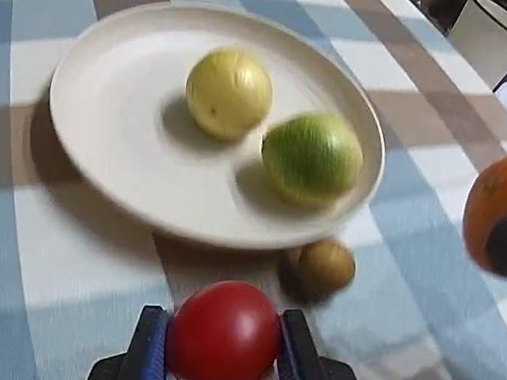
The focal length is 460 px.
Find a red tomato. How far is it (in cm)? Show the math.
Location: (220, 346)
Edge pixels: (182, 305), (267, 373)
Size in pixels = sqrt((267 - 182)**2 + (373 - 305)**2) = 109 px
Real size ~ 2.8 cm
Depth = focal length * real size / size in pixels = 460 * 2.8 / 109 = 11.8 cm
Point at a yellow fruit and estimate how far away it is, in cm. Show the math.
Location: (228, 86)
Edge pixels: (194, 119), (262, 65)
Size in pixels = sqrt((262 - 194)**2 + (119 - 65)**2) = 87 px
Real size ~ 4.7 cm
Depth = focal length * real size / size in pixels = 460 * 4.7 / 87 = 24.9 cm
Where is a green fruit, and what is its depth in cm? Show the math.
Location: (311, 154)
Edge pixels: (270, 178), (357, 139)
Size in pixels = sqrt((357 - 270)**2 + (178 - 139)**2) = 95 px
Real size ~ 4.8 cm
Depth = focal length * real size / size in pixels = 460 * 4.8 / 95 = 23.2 cm
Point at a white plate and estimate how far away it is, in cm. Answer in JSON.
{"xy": [125, 127], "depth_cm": 25.4}
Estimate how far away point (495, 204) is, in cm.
12.5
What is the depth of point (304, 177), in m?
0.224
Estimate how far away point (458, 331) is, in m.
0.233
